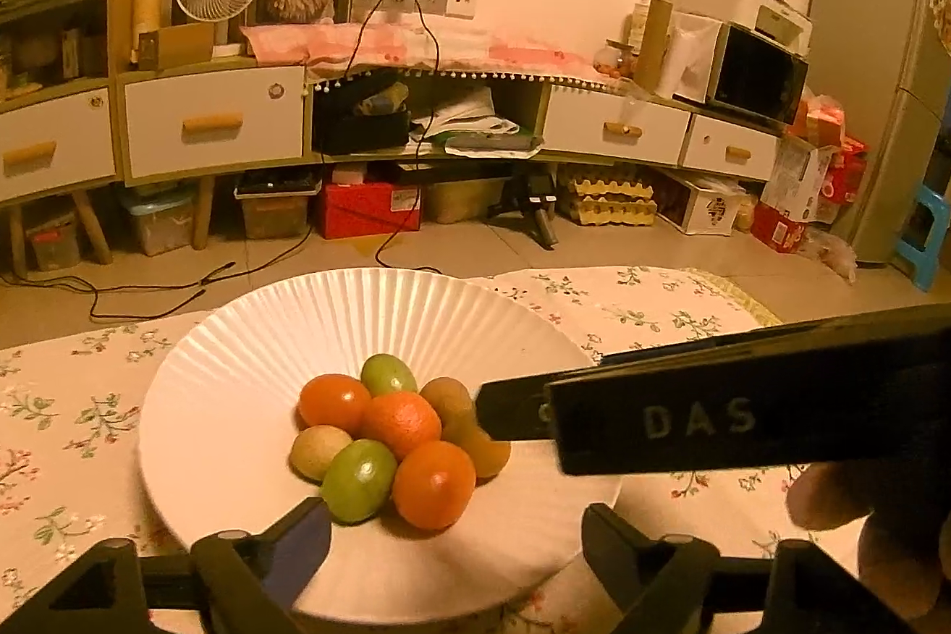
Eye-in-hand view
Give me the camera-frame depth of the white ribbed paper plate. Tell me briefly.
Around 22.1 cm.
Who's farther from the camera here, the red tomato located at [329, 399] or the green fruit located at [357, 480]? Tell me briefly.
The more distant is the red tomato.
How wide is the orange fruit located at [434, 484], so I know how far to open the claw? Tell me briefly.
About 3.0 cm, judging by the image.
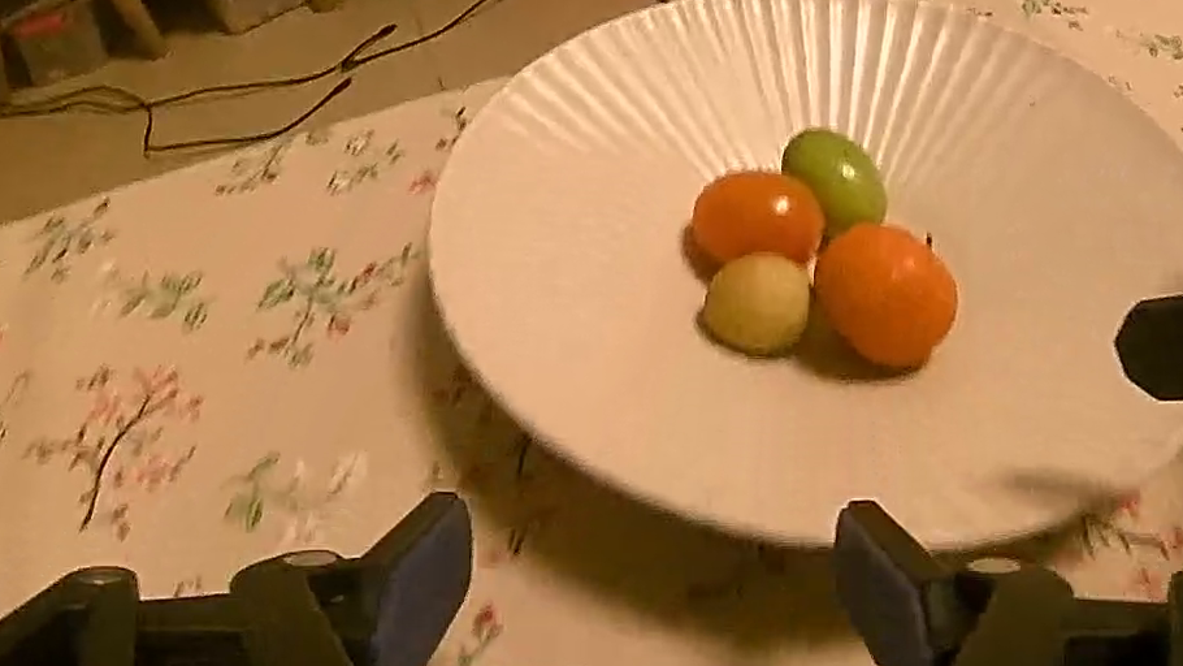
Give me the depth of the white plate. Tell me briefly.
Around 26.5 cm.
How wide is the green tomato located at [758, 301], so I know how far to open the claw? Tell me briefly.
About 2.6 cm, judging by the image.
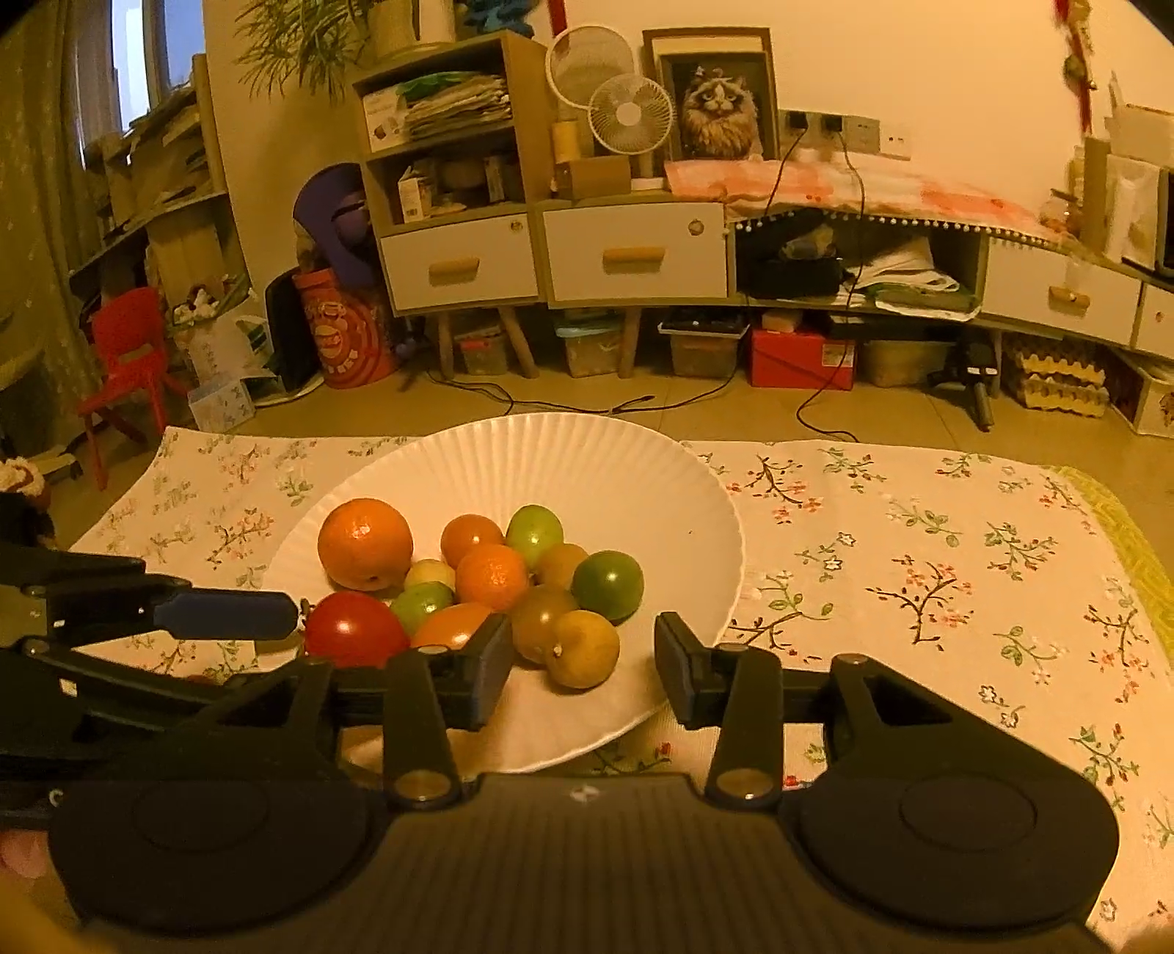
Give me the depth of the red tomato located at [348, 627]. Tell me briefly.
Around 17.2 cm.
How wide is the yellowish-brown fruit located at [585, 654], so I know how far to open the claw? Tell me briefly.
About 2.2 cm, judging by the image.
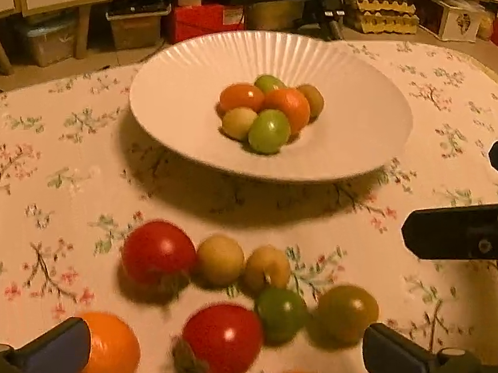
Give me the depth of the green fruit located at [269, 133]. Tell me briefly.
Around 28.3 cm.
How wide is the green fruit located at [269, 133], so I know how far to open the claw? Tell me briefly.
About 2.7 cm, judging by the image.
